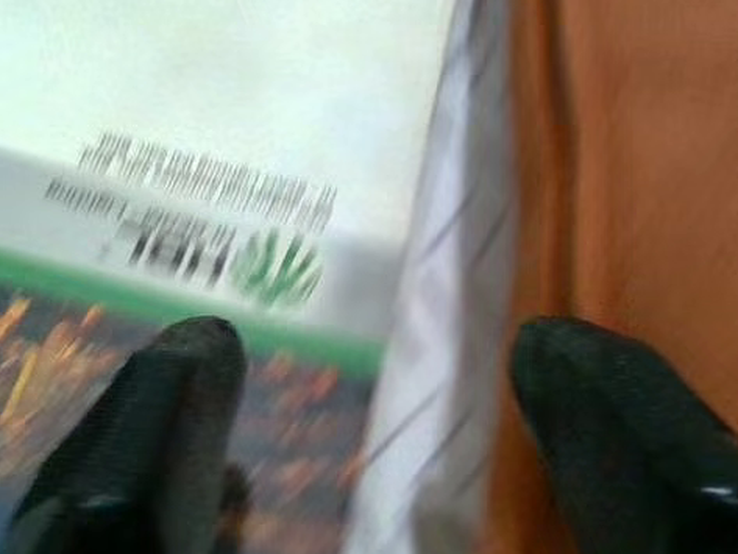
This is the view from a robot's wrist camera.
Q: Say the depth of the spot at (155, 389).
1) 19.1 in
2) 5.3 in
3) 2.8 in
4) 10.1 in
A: 3
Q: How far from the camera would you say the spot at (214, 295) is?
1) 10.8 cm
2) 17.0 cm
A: 2
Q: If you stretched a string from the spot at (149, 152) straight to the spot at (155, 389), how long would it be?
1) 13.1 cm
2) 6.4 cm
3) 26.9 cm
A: 1
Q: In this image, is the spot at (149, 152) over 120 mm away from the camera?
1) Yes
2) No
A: 1
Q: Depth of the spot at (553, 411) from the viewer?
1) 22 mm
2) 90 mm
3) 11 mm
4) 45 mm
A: 2
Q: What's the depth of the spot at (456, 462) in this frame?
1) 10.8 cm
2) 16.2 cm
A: 2
